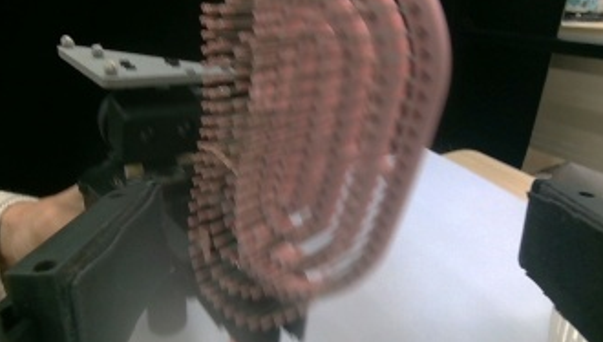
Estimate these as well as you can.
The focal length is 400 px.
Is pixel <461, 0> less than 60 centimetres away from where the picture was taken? no
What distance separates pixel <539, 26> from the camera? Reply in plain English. The camera is separated from pixel <539, 26> by 115.8 centimetres.
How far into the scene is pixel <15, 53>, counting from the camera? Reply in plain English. Pixel <15, 53> appears at a camera distance of 101.4 centimetres.
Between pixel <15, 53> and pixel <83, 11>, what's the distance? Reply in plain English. The straight-line distance between pixel <15, 53> and pixel <83, 11> is 19.8 centimetres.
